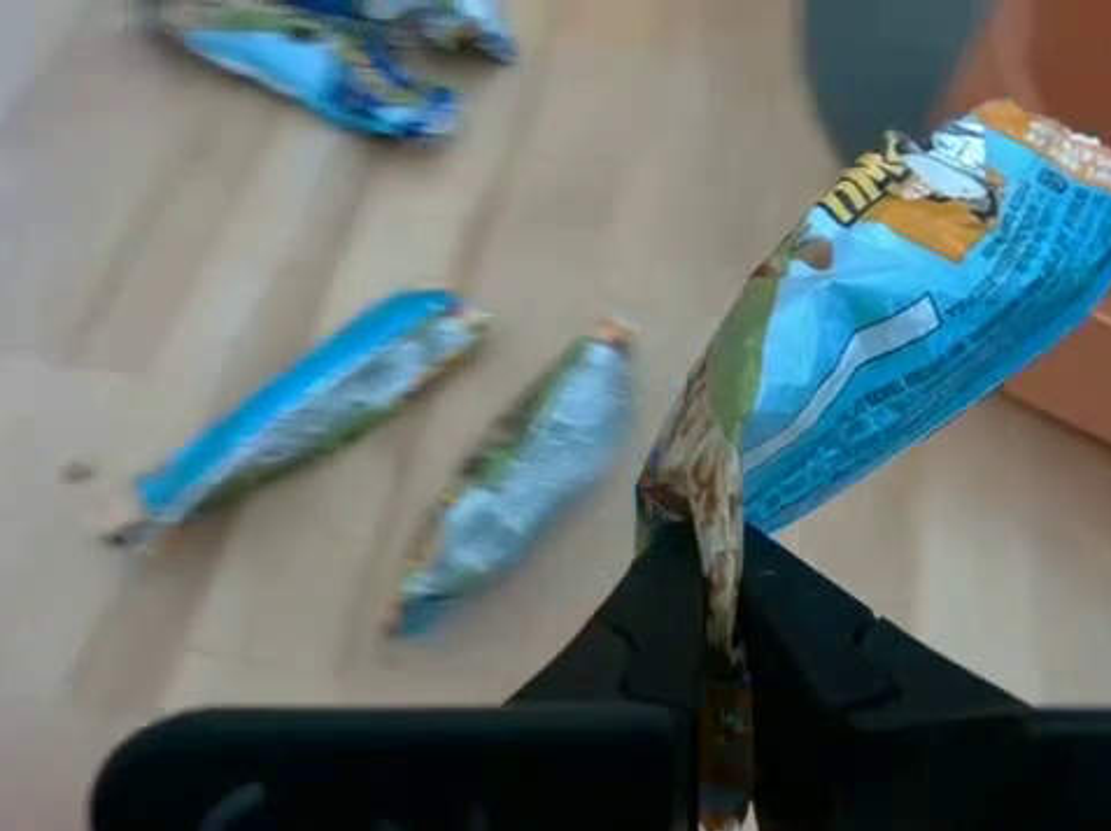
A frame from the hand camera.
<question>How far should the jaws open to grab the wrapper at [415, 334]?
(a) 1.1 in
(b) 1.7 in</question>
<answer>a</answer>
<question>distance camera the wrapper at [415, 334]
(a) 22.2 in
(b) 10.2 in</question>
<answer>b</answer>
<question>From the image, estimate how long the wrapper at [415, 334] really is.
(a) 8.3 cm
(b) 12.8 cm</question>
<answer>b</answer>
